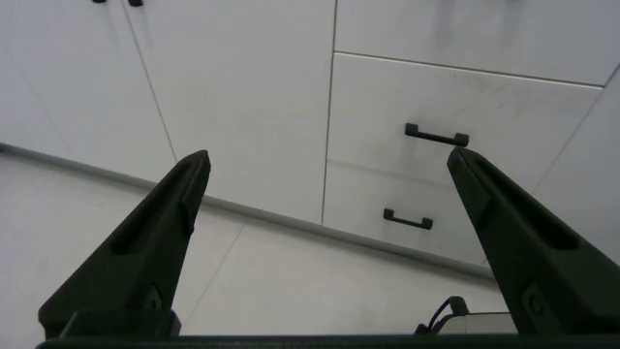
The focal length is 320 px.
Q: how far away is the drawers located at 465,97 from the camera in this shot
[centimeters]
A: 48.3
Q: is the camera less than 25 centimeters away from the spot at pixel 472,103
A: no
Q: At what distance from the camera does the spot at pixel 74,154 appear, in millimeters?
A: 945
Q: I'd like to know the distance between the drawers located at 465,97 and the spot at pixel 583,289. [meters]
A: 0.473
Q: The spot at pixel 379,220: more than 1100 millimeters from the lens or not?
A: no
